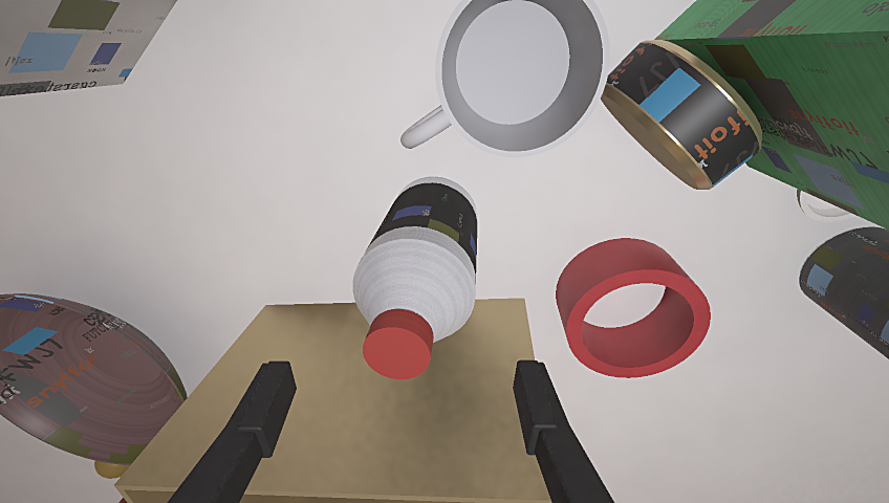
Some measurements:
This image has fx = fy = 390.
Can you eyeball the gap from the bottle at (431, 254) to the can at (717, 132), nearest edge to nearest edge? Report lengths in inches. 4.1 inches
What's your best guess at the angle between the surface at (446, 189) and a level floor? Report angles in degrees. 90°
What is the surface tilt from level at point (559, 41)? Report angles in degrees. 0°
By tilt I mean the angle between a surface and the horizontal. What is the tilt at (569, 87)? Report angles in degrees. 85°
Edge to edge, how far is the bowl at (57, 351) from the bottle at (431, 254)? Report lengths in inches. 8.9 inches
